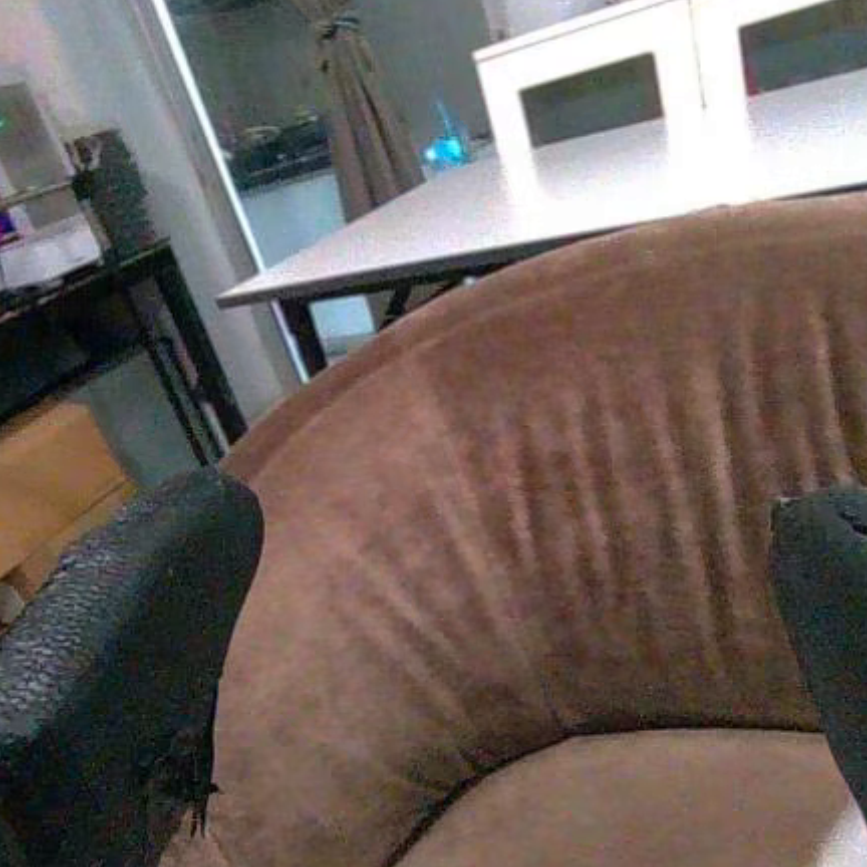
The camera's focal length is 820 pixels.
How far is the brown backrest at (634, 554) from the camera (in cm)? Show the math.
Physical span: about 38.9 cm
Edges: (528, 264), (696, 724)
Span in the image = sqrt((696 - 528)^2 + (724 - 264)^2) = 490 px
Depth = focal length * physical span / span in the image = 820 * 38.9 / 490 = 65.1 cm
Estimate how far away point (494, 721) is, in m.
0.65
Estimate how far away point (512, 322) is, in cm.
64.1
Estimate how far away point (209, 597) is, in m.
0.08
